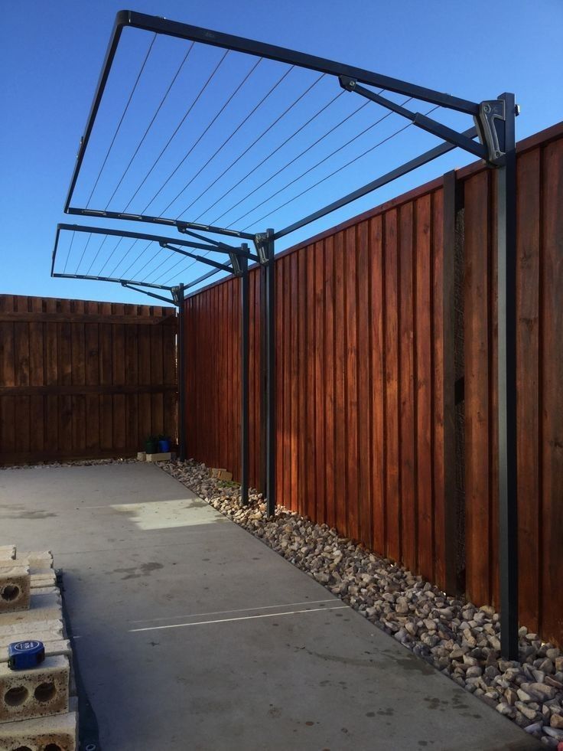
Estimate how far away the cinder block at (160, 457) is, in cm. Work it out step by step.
Opposite edges: (145, 458), (171, 456)
Actual size ~ 40.3 cm
Size in the image = sqrt((171 - 145)**2 + (458 - 456)**2) = 26 px
Focal length ~ 600 px
Depth = focal length * actual size / size in the image = 600 * 40.3 / 26 = 930.0 cm
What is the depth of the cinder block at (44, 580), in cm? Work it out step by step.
Opposite edges: (30, 581), (56, 577)
Actual size ~ 13.0 cm
Size in the image = sqrt((56 - 30)**2 + (581 - 577)**2) = 26 px
Depth = focal length * actual size / size in the image = 600 * 13.0 / 26 = 300.0 cm
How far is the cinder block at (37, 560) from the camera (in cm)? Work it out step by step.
Opposite edges: (16, 559), (52, 556)
Actual size ~ 20.0 cm
Size in the image = sqrt((52 - 16)**2 + (559 - 556)**2) = 36 px
Depth = focal length * actual size / size in the image = 600 * 20.0 / 36 = 333.3 cm
